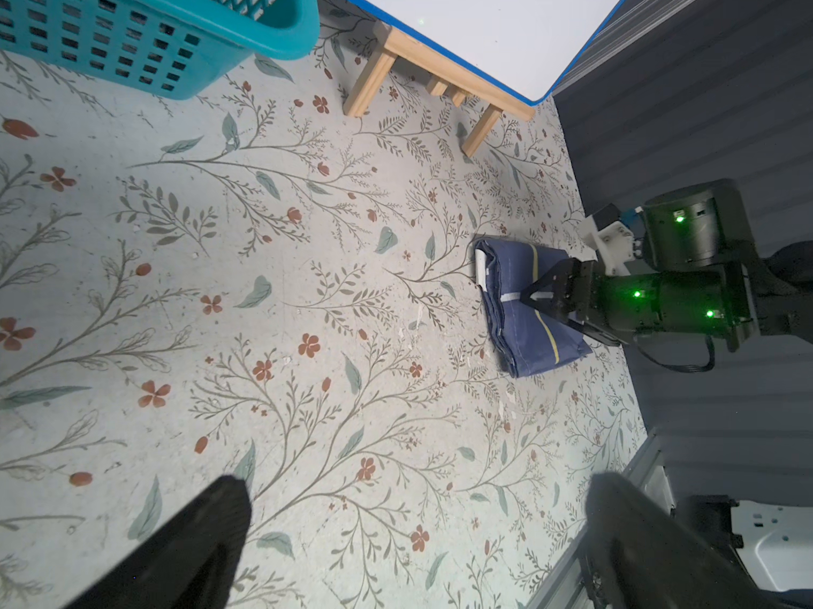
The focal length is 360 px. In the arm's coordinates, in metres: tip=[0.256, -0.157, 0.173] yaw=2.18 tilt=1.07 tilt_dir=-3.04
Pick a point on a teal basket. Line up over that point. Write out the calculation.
Teal basket: at (116, 24)
Spot straight below the gripper: (229, 469)
Gap right in the image ≈ -0.101 m
Gap up in the image ≈ 0.174 m
Image right, in the arm's axes = (cos(yaw), sin(yaw)) = (cos(2.18), sin(2.18)) = (-0.572, 0.820)
Image up, in the arm's axes = (-sin(yaw), cos(yaw)) = (-0.820, -0.572)
Move = gap right × image right + gap up × image up = -0.101 × (-0.572, 0.820) + 0.174 × (-0.820, -0.572) = (-0.085, -0.182) m
Target = tip + move = (0.256, -0.157) + (-0.085, -0.182) = (0.171, -0.339) m
Distance to move = √((-0.085)² + (-0.182)²) = 0.201 m
Already lined up (within 0.02 m)? 0.201 ≥ 0.02, so no
